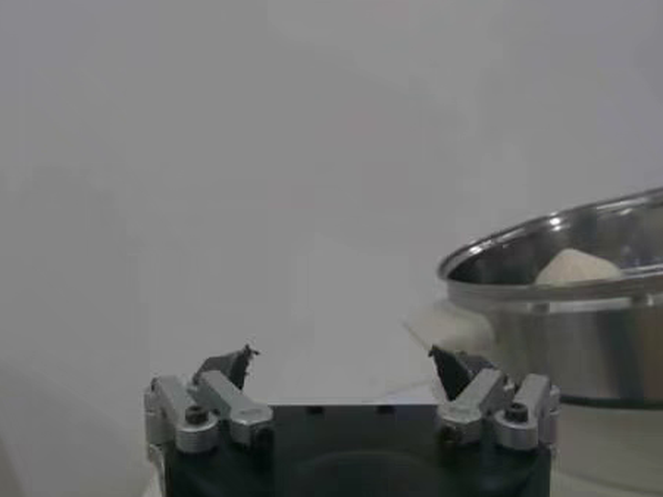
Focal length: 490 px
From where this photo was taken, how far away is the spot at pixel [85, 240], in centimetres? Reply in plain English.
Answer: In camera coordinates, the spot at pixel [85, 240] has a depth of 68.6 cm.
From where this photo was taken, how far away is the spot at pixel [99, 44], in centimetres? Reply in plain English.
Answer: In camera coordinates, the spot at pixel [99, 44] has a depth of 66.7 cm.
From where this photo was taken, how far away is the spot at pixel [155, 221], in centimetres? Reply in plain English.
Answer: In camera coordinates, the spot at pixel [155, 221] has a depth of 69.0 cm.
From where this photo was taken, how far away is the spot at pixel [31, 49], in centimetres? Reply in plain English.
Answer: In camera coordinates, the spot at pixel [31, 49] has a depth of 66.1 cm.
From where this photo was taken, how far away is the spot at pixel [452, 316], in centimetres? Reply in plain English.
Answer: In camera coordinates, the spot at pixel [452, 316] has a depth of 34.8 cm.
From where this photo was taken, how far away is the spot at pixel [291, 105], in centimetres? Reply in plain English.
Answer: In camera coordinates, the spot at pixel [291, 105] has a depth of 69.3 cm.
